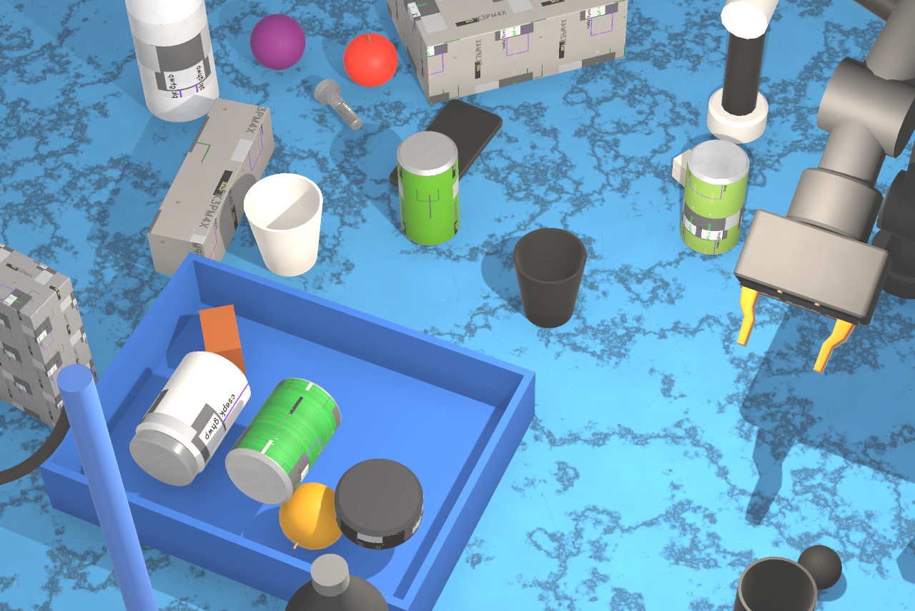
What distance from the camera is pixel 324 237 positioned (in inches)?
85.33

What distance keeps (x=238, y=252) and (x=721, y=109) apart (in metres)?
0.579

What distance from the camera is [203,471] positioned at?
1968 millimetres

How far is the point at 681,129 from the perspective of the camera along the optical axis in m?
2.261

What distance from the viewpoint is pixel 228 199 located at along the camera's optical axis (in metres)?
2.130

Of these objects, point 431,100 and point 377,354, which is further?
point 431,100

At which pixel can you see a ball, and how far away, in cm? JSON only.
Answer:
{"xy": [277, 41], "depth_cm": 228.8}

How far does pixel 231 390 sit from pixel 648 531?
0.441 m

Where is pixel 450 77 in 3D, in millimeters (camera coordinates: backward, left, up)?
(-2271, 8, 268)

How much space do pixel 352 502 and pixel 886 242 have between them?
673 millimetres

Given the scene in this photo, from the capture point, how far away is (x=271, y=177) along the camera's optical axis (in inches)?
82.92

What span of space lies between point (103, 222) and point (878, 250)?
931 millimetres

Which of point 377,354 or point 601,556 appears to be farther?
point 377,354

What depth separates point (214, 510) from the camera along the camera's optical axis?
1938 millimetres

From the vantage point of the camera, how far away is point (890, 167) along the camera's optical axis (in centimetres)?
221.6

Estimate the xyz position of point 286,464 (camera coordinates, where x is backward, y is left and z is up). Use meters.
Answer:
(-1.841, 0.163, -0.152)

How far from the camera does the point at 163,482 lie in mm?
1961

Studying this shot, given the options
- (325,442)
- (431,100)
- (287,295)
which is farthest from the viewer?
(431,100)
